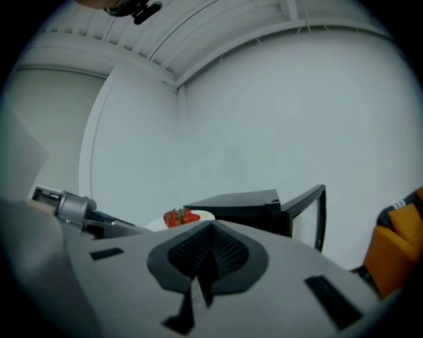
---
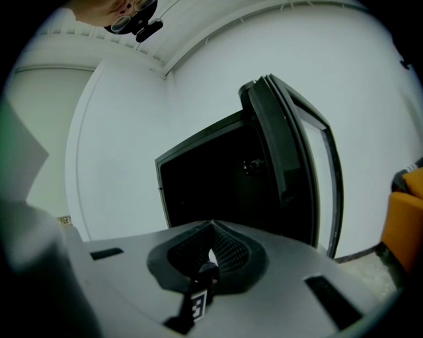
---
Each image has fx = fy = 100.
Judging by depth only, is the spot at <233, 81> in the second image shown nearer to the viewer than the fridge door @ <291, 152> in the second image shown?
no
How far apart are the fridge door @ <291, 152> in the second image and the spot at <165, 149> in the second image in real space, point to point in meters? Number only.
0.932
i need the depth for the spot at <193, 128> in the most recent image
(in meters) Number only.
0.775
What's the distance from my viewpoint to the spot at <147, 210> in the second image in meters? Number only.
0.653
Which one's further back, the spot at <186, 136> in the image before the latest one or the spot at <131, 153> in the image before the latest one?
spot at <186, 136> in the image before the latest one
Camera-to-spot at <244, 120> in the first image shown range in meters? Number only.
0.689
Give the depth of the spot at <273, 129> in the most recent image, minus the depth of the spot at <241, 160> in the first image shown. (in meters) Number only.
-0.618
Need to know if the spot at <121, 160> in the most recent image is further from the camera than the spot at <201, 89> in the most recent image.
no
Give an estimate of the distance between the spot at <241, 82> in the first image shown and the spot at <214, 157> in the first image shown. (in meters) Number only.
0.705
